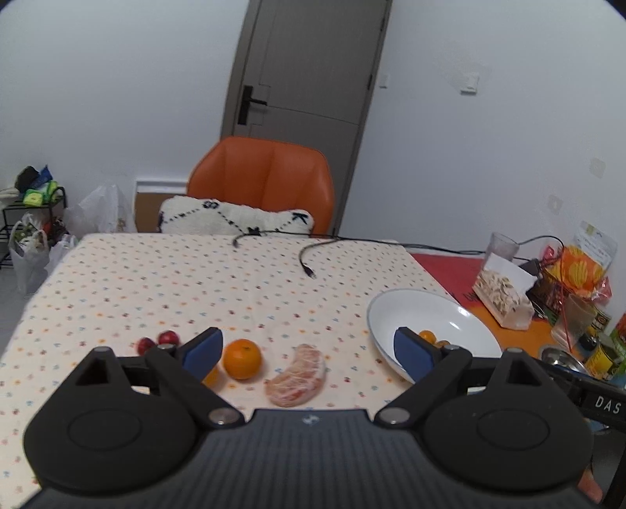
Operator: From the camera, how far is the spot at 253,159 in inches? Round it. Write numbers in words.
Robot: thirty-six inches
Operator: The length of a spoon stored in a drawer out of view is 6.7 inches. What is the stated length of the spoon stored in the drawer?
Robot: The stated length of the spoon is 6.7 inches.
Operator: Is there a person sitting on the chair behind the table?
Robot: No, nobody is there.
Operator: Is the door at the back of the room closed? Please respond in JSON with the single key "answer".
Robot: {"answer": "yes"}
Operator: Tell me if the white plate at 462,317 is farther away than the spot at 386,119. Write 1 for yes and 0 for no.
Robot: 0
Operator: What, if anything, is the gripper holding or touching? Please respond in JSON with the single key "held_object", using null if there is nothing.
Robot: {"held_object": null}
